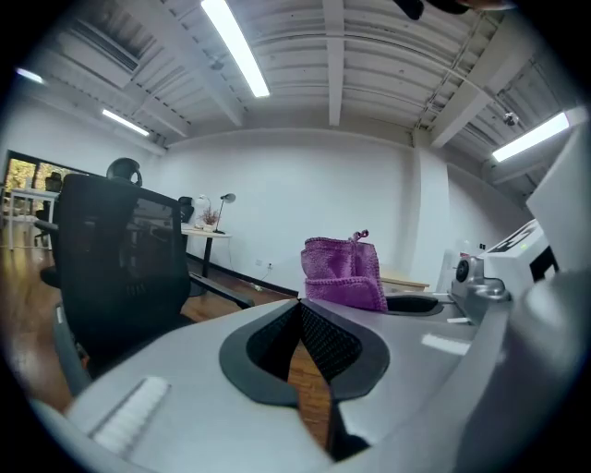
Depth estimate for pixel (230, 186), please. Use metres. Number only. 2.259
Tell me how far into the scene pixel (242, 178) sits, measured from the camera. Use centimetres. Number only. 221.7
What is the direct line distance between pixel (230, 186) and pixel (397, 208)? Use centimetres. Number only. 271.0
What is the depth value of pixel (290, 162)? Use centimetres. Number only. 205.4
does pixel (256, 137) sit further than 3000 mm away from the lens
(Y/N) N
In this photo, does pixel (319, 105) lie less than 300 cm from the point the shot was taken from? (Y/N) Y
